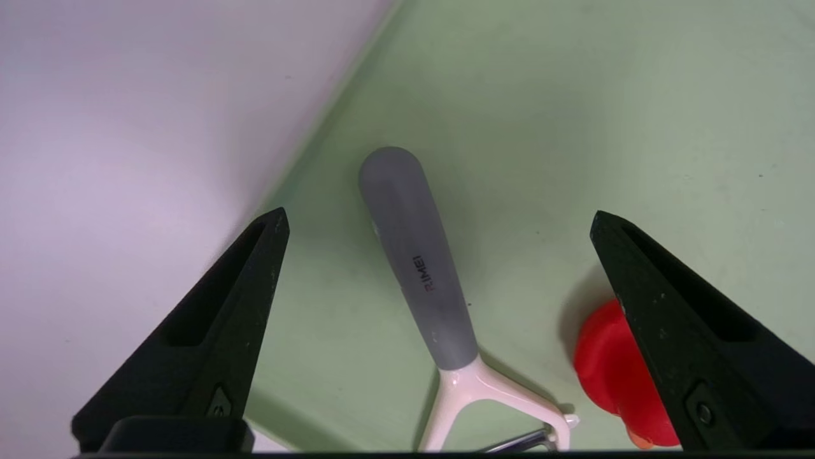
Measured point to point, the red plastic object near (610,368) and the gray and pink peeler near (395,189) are 10.3 cm apart.
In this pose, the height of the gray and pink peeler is 2.3 cm.
